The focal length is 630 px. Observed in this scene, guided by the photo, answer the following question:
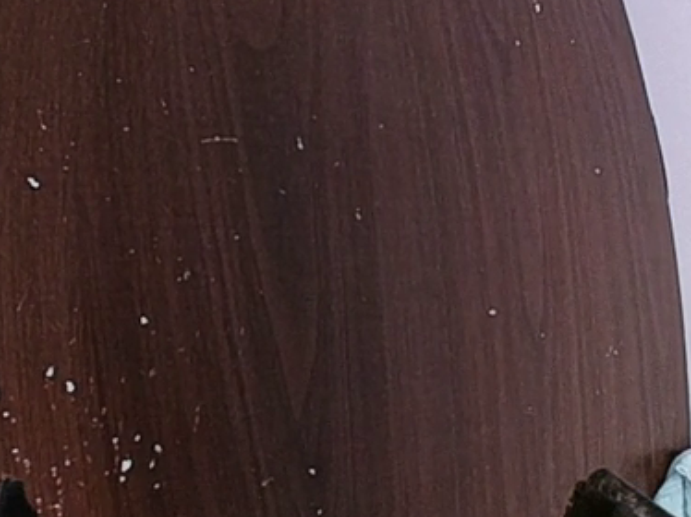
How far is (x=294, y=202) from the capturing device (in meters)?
0.300

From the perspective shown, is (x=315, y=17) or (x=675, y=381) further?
(x=675, y=381)

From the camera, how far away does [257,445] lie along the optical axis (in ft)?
0.900

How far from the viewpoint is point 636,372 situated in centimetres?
47.6

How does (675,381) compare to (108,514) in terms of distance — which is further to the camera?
(675,381)

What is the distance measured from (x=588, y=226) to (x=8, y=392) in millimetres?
399

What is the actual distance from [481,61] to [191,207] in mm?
234

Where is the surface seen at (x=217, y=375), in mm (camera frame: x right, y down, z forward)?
(-55, 52, 267)

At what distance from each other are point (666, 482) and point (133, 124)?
0.511 metres

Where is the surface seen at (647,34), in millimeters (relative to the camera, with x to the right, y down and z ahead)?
(309, -216, 554)

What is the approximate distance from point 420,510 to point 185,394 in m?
0.152

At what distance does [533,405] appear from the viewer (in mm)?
389

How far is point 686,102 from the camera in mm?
531

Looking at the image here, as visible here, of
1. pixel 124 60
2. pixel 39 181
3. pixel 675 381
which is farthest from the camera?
pixel 675 381

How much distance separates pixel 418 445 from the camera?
329 millimetres

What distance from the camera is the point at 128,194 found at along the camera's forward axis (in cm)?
25.2

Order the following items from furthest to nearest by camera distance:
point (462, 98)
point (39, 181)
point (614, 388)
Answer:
point (614, 388) > point (462, 98) > point (39, 181)

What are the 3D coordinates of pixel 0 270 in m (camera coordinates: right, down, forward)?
(-0.132, 0.007, 0.217)

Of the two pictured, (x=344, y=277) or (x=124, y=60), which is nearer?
(x=124, y=60)

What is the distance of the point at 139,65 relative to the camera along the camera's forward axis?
0.850ft

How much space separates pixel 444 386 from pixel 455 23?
0.758ft

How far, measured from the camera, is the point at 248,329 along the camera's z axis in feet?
0.914

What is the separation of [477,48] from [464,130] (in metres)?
0.065
